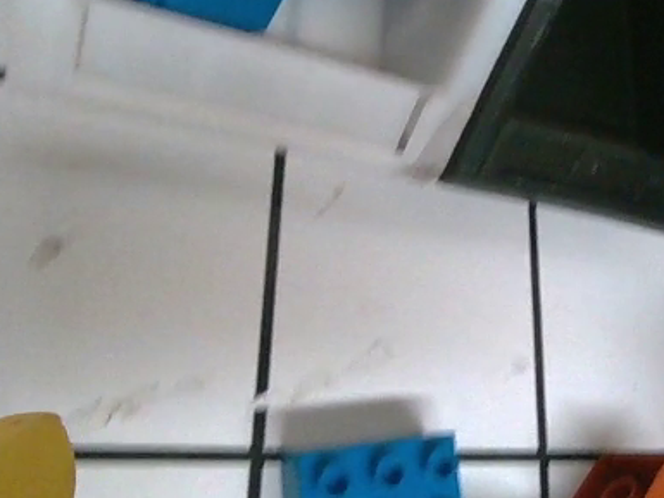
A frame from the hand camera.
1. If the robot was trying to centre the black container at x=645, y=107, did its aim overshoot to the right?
no
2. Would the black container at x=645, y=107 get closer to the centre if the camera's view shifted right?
yes
